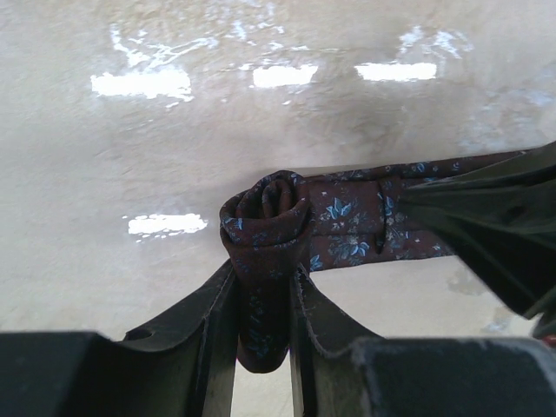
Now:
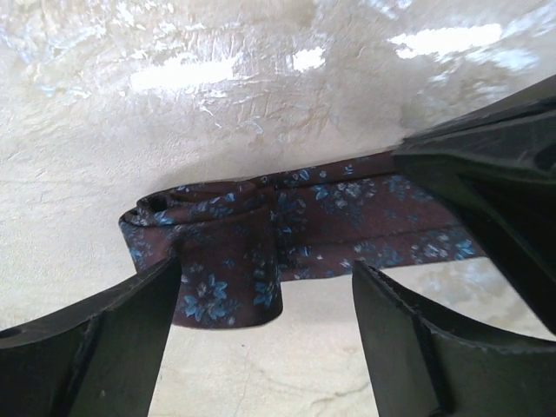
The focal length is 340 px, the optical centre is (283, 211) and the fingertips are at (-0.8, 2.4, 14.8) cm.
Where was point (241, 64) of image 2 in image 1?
[335, 84]
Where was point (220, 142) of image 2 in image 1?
[308, 149]
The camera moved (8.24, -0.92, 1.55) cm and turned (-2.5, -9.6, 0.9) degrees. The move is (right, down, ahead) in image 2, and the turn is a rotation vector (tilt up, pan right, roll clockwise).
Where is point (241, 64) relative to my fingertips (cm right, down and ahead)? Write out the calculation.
Match in image 1: (335, 84)
Lens distortion: small
Without the rotation = (335, 84) rotated by (2.5, 9.6, -0.9) degrees = (395, 60)
Shift in x = 395 − 241 = 154 px
Pixels from centre = 395 − 283 = 112 px
Depth = (focal length × move right − pixels from centre × move ahead) / shift = (340 × 8.24 − 112 × 1.55) / 154 = (2801.6 − 173.6) / 154 = 2628 / 154 = 17.1 cm
Right of the camera = (x − centre x) × depth / focal length = (241 − 283) × 17.1 / 340 = -2.1 cm
Down from the camera = (y − centre y) × depth / focal length = (64 − 211) × 17.1 / 340 = -7.4 cm
Offset = (right, down, depth) − fingertips = (-2.1, -7.4, 17.1) − (-0.8, 2.4, 14.8) = (-1.3, -9.8, 2.3) cm
If I closed now, would that point be between the fingertips? no
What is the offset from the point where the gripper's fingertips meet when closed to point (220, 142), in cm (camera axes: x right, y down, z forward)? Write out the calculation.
Match in image 1: (308, 149)
Lens distortion: small
Without the rotation = (308, 149) rotated by (2.5, 9.6, -0.9) degrees = (366, 131)
Shift in x = 366 − 220 = 146 px
Pixels from centre = 366 − 283 = 83 px
Depth = (focal length × move right − pixels from centre × move ahead) / shift = (340 × 8.24 − 83 × 1.55) / 146 = (2801.6 − 128.65) / 146 = 2672.95 / 146 = 18.3 cm
Right of the camera = (x − centre x) × depth / focal length = (220 − 283) × 18.3 / 340 = -3.4 cm
Down from the camera = (y − centre y) × depth / focal length = (142 − 211) × 18.3 / 340 = -3.7 cm
Offset = (right, down, depth) − fingertips = (-3.4, -3.7, 18.3) − (-0.8, 2.4, 14.8) = (-2.6, -6.1, 3.5) cm
If I closed now, would that point be between the fingertips? no
